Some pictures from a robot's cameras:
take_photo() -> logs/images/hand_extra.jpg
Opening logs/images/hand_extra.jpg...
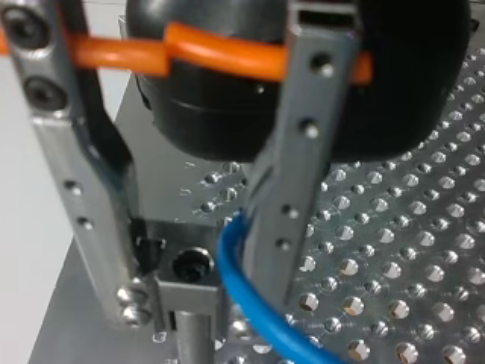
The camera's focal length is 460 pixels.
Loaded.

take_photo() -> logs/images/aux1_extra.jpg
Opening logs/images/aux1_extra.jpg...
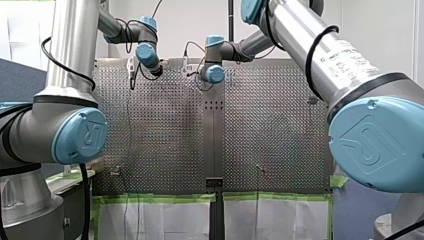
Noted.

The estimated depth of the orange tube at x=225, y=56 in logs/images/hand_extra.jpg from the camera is 1.8 inches.
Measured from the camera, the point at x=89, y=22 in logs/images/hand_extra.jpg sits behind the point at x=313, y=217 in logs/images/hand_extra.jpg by 5.9 inches.
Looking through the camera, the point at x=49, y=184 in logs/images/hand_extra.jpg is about 9.7 inches away.
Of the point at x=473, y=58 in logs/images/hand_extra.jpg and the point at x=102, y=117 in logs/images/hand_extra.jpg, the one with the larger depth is the point at x=473, y=58 in logs/images/hand_extra.jpg.
